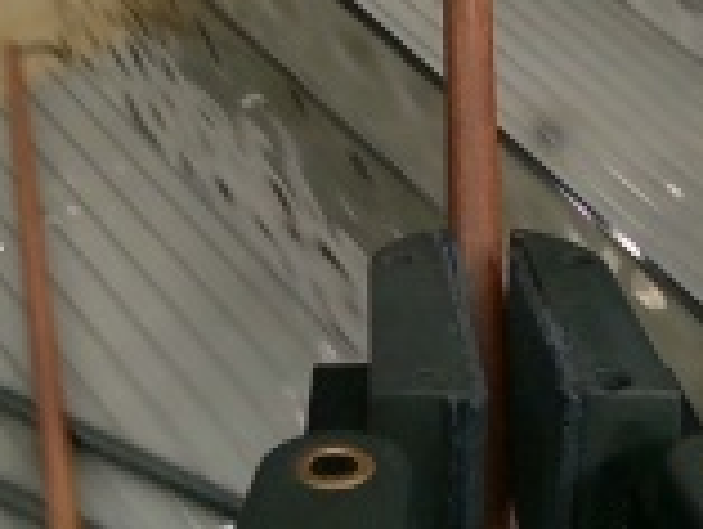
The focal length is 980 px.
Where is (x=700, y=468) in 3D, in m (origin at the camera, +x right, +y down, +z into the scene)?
(0.026, 0.015, 0.071)

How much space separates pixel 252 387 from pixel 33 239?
7.4 centimetres

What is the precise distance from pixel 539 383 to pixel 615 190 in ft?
0.738

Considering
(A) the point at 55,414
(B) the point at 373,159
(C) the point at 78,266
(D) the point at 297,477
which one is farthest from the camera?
(C) the point at 78,266

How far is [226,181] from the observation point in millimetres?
269

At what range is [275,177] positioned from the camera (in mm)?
244

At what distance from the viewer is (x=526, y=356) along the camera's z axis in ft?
0.304

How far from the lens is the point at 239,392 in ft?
0.813

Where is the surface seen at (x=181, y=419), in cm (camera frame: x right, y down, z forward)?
(-4.2, 3.8, 24.2)

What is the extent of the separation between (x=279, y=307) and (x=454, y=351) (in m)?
0.180

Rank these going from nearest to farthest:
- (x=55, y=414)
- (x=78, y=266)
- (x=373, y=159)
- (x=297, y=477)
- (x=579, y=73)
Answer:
1. (x=297, y=477)
2. (x=373, y=159)
3. (x=55, y=414)
4. (x=78, y=266)
5. (x=579, y=73)

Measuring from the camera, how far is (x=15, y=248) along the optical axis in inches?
10.52

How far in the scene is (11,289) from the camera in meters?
0.260

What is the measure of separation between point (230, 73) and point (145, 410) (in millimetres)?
85

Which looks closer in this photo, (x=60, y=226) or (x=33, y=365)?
(x=33, y=365)

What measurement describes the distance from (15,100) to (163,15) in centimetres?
7.5

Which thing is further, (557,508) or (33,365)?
(33,365)

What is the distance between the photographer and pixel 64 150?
0.948ft

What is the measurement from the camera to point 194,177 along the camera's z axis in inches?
11.13

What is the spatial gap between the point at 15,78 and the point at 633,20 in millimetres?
213

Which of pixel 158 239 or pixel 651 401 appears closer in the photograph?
pixel 651 401

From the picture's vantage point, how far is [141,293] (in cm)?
26.2

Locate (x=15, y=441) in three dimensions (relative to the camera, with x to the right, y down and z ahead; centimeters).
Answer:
(-7.9, 4.2, 23.5)
